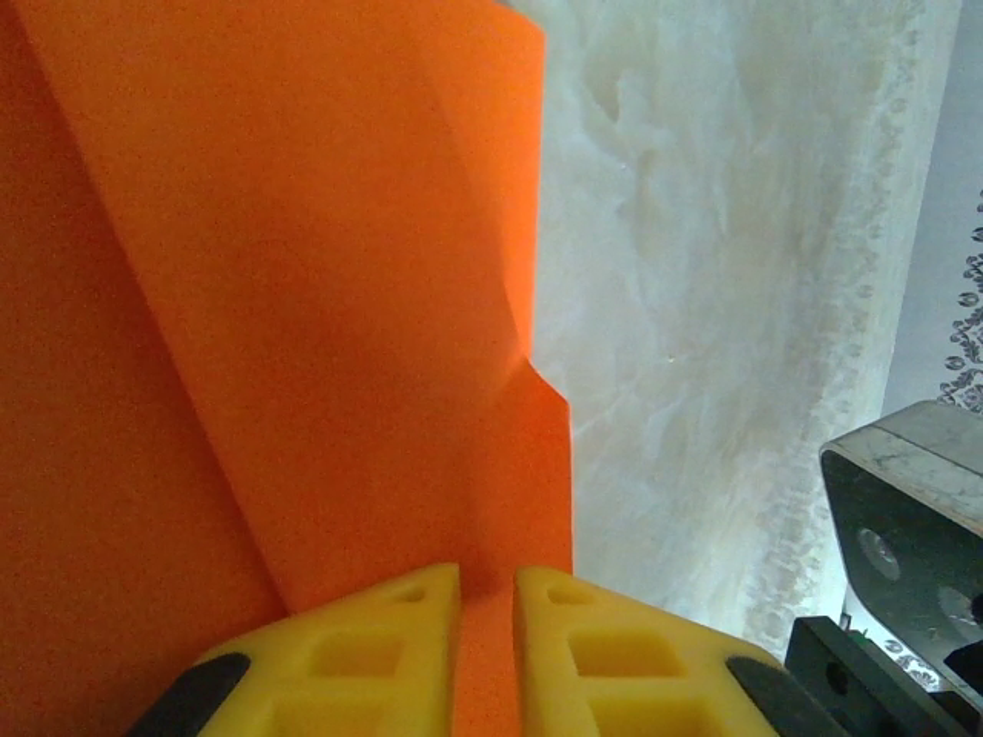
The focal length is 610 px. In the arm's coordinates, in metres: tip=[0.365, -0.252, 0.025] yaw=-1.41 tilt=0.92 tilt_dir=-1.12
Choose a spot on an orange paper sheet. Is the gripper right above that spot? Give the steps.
Orange paper sheet: pixel (312, 172)
Spot straight below the gripper: (464, 584)
Gap right in the image ≈ -0.023 m
Gap up in the image ≈ 0.060 m
Image right, in the arm's axes = (cos(yaw), sin(yaw)) = (cos(-1.41), sin(-1.41)) = (0.160, -0.987)
Image up, in the arm's axes = (-sin(yaw), cos(yaw)) = (0.987, 0.160)
Move = gap right × image right + gap up × image up = -0.023 × (0.160, -0.987) + 0.060 × (0.987, 0.160) = (0.056, 0.032) m
Goal = tip + move = (0.365, -0.252) + (0.056, 0.032) = (0.421, -0.220) m
Length of the move = √(0.056² + 0.032²) = 0.064 m
Lined up (within 0.02 m)? 0.064 ≥ 0.02, so no
